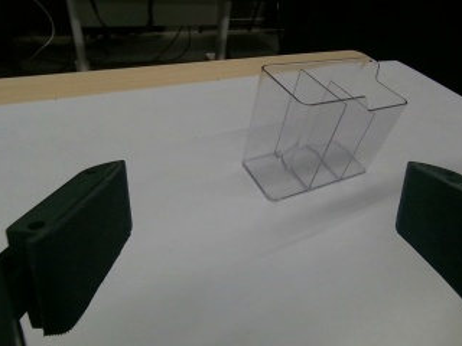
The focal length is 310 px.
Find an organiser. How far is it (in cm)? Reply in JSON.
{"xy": [328, 111], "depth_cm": 22.8}
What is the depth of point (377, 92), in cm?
30.0
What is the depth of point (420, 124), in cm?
43.5
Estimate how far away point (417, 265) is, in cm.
25.7
